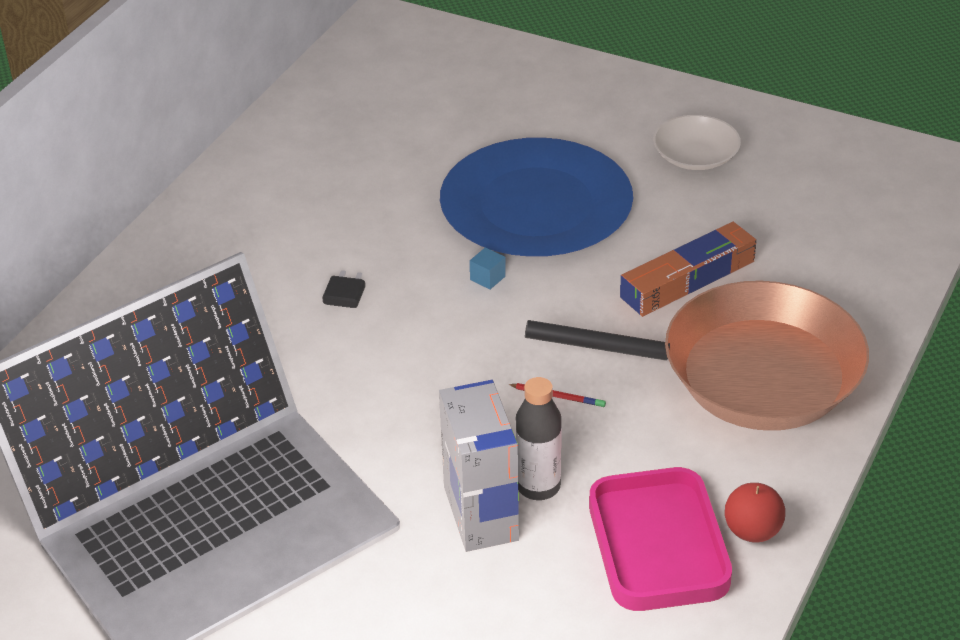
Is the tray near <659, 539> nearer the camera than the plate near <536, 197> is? Yes
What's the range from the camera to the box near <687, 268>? 2.3m
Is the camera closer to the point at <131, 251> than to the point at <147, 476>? No
